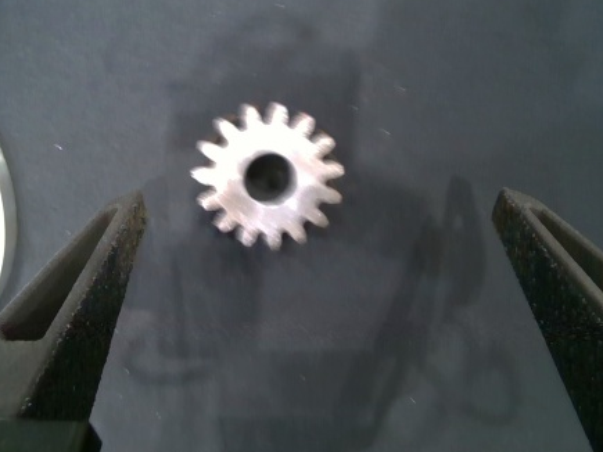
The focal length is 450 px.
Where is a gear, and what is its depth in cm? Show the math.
Location: (279, 200)
Opposite edges: (196, 168), (327, 181)
Size in the image = sqrt((327 - 196)**2 + (181 - 168)**2) = 132 px
True size ~ 3.9 cm
Distance from the camera = focal length * true size / size in the image = 450 * 3.9 / 132 = 13.3 cm
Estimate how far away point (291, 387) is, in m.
0.178
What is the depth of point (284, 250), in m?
0.162
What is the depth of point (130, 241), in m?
0.113
